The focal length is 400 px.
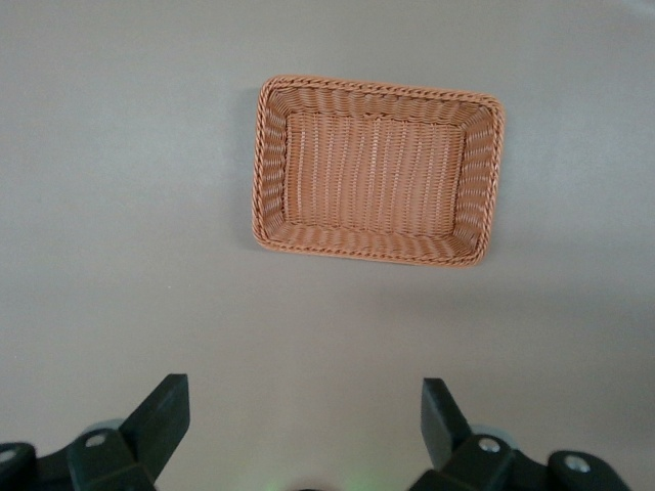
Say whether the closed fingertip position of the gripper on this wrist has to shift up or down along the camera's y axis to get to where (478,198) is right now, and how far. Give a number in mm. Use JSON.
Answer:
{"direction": "up", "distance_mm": 136}

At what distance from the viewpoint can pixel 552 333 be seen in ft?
2.15

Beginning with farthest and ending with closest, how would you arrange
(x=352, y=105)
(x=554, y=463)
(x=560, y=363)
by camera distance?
(x=560, y=363)
(x=352, y=105)
(x=554, y=463)

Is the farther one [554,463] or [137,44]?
[137,44]

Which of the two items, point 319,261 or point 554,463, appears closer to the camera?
point 554,463

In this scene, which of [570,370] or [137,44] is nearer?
[137,44]

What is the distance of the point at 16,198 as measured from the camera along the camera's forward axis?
625 millimetres

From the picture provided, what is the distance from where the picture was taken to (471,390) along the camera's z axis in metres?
0.67

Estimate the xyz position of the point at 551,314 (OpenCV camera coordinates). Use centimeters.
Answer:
(36.3, 10.7, 64.9)

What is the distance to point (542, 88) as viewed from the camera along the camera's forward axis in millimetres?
594

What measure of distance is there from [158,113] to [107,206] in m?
0.17

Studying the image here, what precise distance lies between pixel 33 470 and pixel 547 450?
2.619 ft

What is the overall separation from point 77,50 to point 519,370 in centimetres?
86.4

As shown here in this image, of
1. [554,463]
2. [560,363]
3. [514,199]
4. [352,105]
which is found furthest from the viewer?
[560,363]

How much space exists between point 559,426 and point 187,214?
721 mm

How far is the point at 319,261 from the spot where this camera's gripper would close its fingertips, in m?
0.48

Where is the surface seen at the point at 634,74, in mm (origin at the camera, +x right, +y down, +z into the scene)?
(455, -264, 590)

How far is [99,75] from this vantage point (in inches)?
23.45

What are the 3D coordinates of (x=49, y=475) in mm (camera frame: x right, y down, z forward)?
(-70, 56, 99)

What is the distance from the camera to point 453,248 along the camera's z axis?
600 mm

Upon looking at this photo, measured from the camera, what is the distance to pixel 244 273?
643 millimetres

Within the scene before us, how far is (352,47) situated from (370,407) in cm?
58.0

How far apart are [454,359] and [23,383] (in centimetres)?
73.7

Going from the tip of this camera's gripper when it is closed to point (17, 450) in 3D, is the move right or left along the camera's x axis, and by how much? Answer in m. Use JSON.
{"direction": "left", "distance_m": 0.069}

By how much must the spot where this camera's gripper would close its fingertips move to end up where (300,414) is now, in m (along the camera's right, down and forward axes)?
(-0.042, 0.222, 0.516)

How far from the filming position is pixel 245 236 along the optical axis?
2.078 feet

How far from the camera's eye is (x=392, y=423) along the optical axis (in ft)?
2.24
